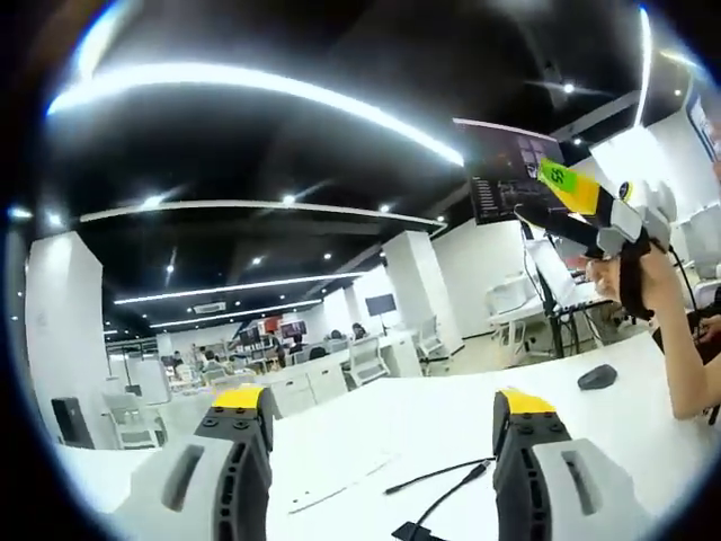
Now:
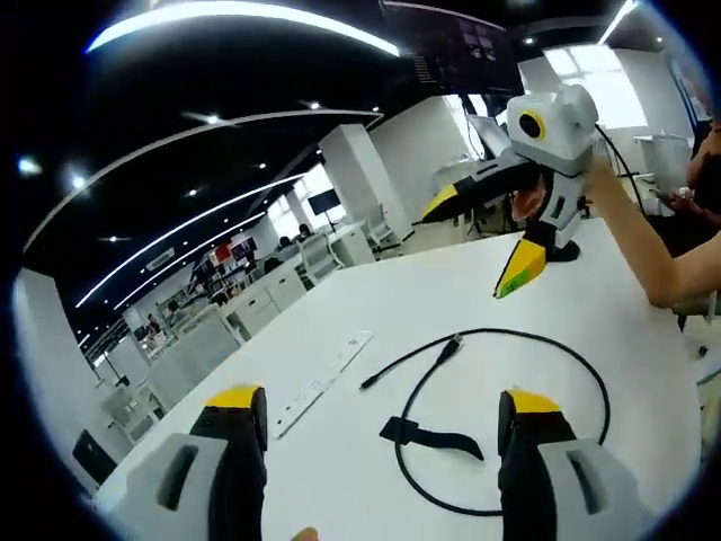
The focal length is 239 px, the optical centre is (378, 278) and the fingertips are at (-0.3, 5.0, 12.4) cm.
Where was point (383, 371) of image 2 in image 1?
[409, 482]
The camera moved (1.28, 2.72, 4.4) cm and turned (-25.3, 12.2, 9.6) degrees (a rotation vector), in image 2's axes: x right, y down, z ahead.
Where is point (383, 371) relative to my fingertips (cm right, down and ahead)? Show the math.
Same point in image 1: (409, 482)
Lens distortion: too large to triangulate
Estimated depth ~ 37.2 cm
Right of the camera ~ 0.9 cm
Down from the camera ~ 15.4 cm
From the fingertips = (right, down, depth) - fingertips = (0.9, 15.4, 37.2) - (-0.3, 5.0, 12.4) = (1.2, 10.4, 24.8) cm
Is that point where the fingertips would close? no
